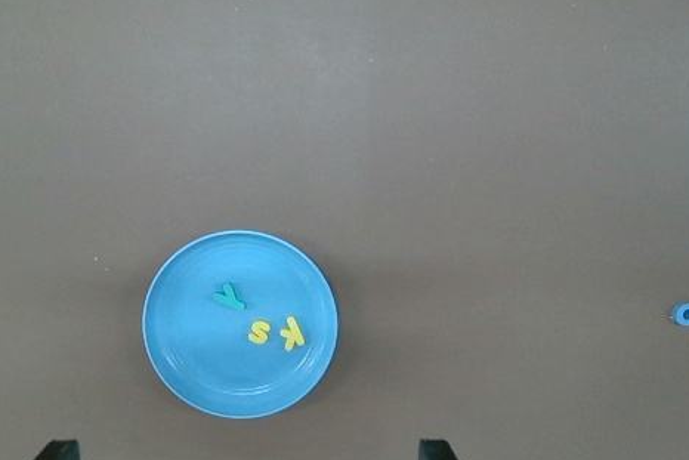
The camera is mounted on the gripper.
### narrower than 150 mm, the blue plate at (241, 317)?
No

